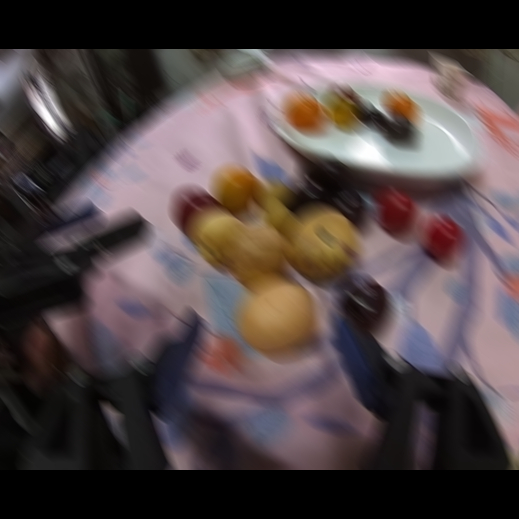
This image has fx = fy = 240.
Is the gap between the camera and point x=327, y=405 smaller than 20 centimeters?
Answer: Yes
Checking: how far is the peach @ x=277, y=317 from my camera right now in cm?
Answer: 11.8 centimeters
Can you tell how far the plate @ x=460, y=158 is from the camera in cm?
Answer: 16.9 centimeters
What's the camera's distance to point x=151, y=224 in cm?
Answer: 23.7 centimeters
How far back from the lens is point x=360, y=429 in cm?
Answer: 8.9 centimeters
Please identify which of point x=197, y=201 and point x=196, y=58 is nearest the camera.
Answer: Point x=197, y=201
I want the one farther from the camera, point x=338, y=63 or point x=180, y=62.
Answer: Point x=180, y=62
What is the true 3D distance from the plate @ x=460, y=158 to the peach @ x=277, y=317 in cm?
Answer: 25.6 centimeters
